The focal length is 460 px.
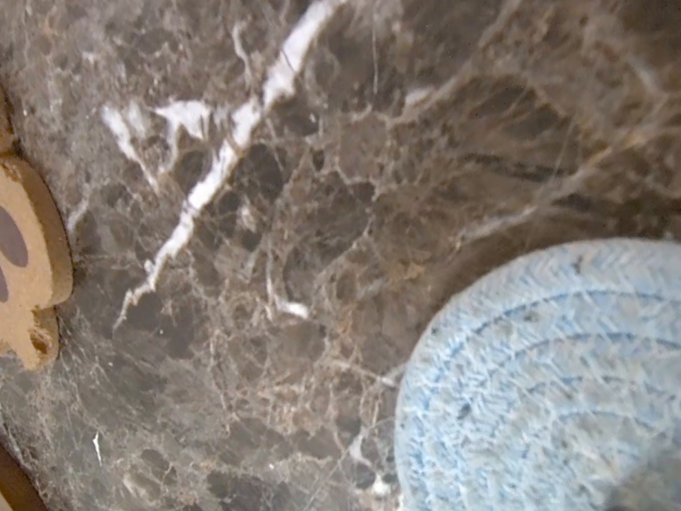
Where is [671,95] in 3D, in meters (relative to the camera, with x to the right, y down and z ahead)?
(0.054, -0.025, 0.067)

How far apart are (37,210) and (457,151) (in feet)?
0.49

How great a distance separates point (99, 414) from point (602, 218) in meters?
0.20

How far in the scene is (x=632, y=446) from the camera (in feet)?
0.25

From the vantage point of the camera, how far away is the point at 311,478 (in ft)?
0.47

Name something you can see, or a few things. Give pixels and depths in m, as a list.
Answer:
- mat [663, 413]: 0.072 m

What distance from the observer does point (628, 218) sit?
7.5 centimetres

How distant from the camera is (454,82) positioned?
0.09m

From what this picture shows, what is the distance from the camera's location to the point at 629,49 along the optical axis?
7.0 cm

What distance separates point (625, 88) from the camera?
7.1 cm

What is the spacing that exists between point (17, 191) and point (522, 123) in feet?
0.56

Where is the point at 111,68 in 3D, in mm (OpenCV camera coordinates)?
(-61, -48, 147)

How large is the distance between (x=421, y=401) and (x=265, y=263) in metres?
0.06

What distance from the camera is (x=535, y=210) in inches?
3.34

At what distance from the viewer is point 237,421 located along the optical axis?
6.21 inches

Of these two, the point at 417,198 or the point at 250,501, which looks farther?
the point at 250,501

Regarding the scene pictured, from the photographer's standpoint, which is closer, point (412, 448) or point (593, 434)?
point (593, 434)
